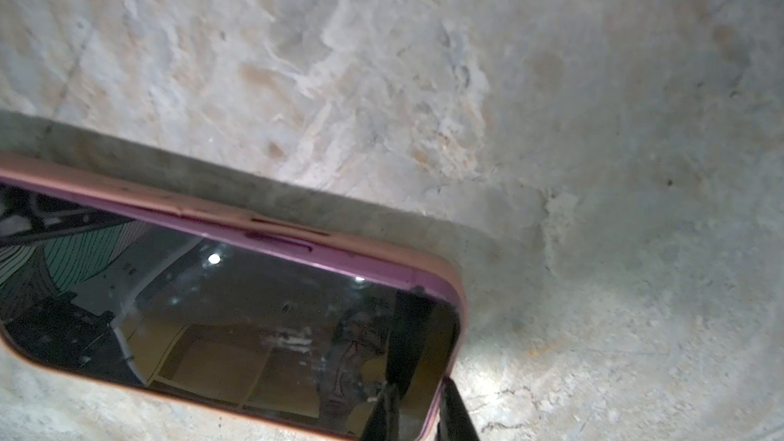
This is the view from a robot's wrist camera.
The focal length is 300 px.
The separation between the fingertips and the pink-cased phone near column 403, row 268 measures 4.2 centimeters.
